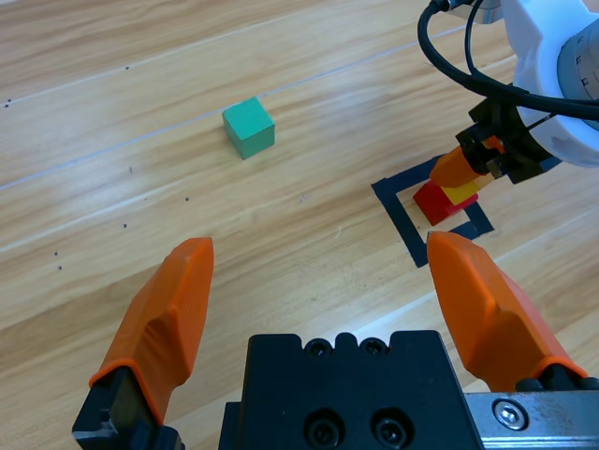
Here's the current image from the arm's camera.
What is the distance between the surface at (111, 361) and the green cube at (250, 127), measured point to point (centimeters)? Around 32.3 centimeters, point to point.
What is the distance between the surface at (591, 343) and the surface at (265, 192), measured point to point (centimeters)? Around 36.9 centimeters, point to point.
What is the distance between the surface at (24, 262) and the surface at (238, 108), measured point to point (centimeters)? Around 26.0 centimeters, point to point.
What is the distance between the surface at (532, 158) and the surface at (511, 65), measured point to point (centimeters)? Around 30.3 centimeters, point to point.
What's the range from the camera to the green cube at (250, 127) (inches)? About 14.7 inches.
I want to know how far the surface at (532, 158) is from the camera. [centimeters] 25.2 centimeters from the camera.
